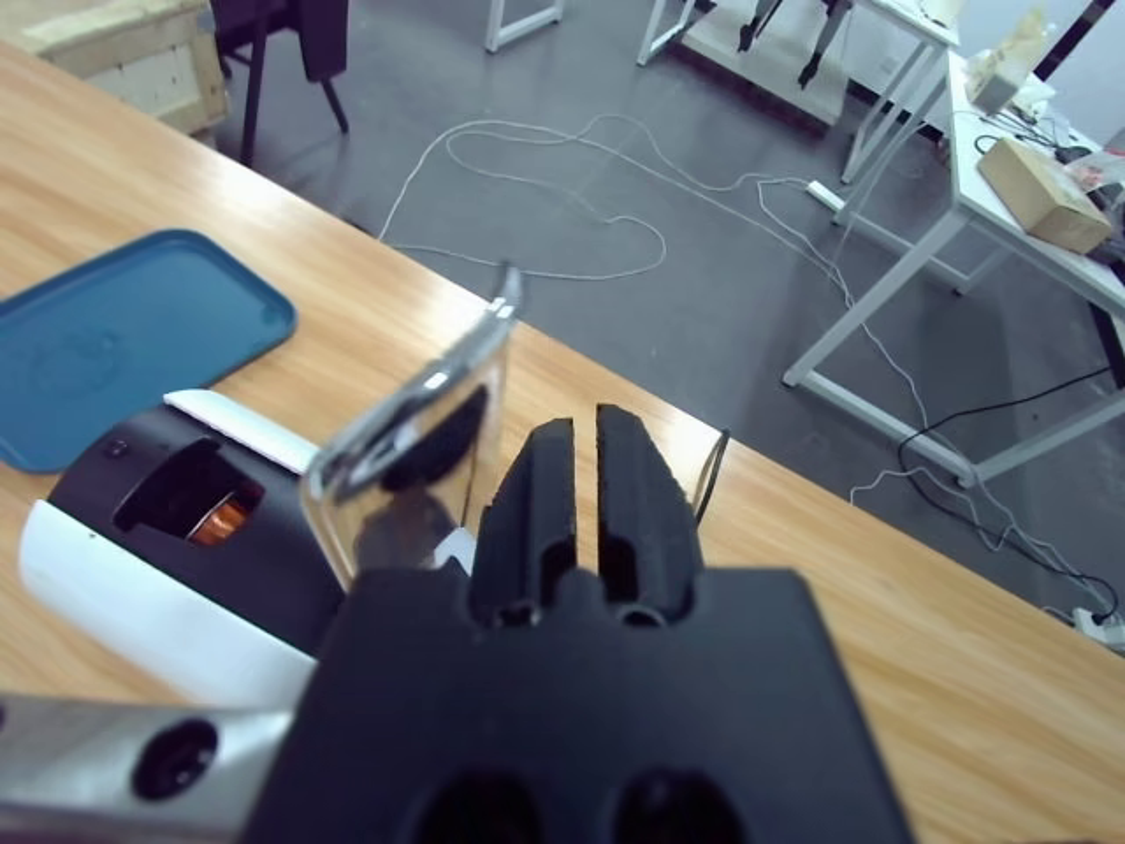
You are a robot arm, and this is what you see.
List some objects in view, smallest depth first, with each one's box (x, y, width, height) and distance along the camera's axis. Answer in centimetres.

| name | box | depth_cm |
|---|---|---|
| blue tray | [0, 230, 297, 241] | 42.0 |
| black cable | [694, 429, 37, 97] | 53.8 |
| wooden crate | [0, 0, 227, 134] | 98.0 |
| cardboard box | [979, 137, 134, 118] | 114.9 |
| white desk | [782, 55, 343, 430] | 118.6 |
| cardboard box | [965, 49, 62, 67] | 161.8 |
| white power strip | [805, 181, 39, 32] | 261.1 |
| white desk | [638, 0, 322, 183] | 305.0 |

